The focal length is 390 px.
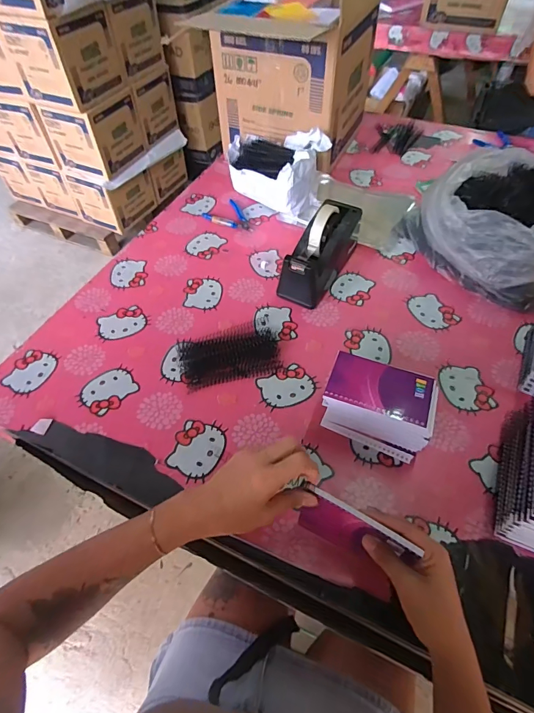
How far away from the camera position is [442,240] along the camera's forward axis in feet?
2.327

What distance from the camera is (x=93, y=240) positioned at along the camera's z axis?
2.328m

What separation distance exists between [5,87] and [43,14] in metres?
0.553

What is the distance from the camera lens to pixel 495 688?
1.309ft

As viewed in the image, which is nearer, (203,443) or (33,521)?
(203,443)

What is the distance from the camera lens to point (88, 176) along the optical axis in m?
2.014

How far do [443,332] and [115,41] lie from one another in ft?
6.495

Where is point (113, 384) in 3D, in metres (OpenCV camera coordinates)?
(-0.244, 0.044, 0.624)

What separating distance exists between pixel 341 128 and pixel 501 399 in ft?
2.356

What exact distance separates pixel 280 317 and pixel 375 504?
1.129 feet

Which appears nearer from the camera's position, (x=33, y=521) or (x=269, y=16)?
(x=269, y=16)

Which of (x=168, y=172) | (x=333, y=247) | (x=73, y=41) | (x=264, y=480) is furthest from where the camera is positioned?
(x=168, y=172)

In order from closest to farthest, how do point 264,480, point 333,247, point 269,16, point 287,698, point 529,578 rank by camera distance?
point 264,480 → point 529,578 → point 287,698 → point 333,247 → point 269,16

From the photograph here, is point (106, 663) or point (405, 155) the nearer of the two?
point (405, 155)

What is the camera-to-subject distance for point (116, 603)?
1254 millimetres

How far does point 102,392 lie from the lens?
2.014 feet

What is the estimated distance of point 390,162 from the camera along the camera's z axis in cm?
101.2

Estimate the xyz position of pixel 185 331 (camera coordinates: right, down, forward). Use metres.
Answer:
(-0.143, -0.044, 0.686)

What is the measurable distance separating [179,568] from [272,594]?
96.3cm

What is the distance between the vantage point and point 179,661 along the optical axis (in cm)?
56.6

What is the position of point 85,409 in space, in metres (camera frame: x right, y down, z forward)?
(-0.276, 0.080, 0.595)

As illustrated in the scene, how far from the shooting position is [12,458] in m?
1.514

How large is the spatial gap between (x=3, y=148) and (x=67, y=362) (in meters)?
2.195
